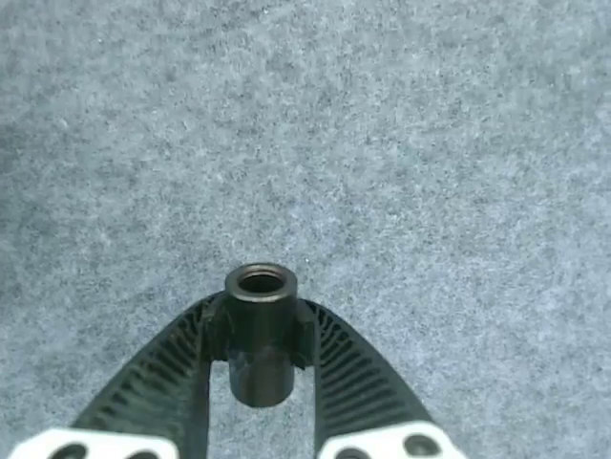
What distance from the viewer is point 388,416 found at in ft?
0.268

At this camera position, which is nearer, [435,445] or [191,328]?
[435,445]

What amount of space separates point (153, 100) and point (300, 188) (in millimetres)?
64

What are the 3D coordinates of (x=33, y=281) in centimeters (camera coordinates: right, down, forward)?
(-9.7, 2.1, 16.0)

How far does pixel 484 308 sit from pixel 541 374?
3.1 centimetres

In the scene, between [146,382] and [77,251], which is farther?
[77,251]

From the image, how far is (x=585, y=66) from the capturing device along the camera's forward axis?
16.1 cm

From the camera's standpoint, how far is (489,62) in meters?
0.162

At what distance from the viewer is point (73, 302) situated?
16.0 cm

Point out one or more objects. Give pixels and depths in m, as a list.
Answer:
- black sleeve [260,335]: 0.110 m

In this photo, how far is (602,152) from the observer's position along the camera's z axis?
0.525ft

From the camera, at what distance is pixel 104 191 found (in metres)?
0.161

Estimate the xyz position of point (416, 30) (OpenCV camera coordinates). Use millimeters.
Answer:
(44, -72, 163)

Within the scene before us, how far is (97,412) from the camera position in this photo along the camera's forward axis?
0.080 m

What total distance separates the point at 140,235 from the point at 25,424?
0.080 meters

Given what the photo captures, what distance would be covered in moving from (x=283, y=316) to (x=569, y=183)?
0.120 meters

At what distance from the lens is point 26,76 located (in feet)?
0.538

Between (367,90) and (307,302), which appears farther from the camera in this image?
(367,90)
